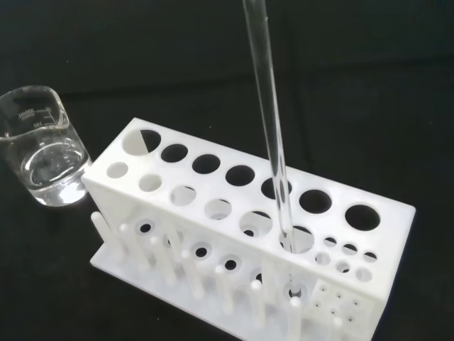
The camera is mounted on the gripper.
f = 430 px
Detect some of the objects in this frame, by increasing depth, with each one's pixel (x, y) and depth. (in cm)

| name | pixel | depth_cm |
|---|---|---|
| white test tube rack | [191, 223] | 29.2 |
| clear glass beaker | [39, 142] | 36.5 |

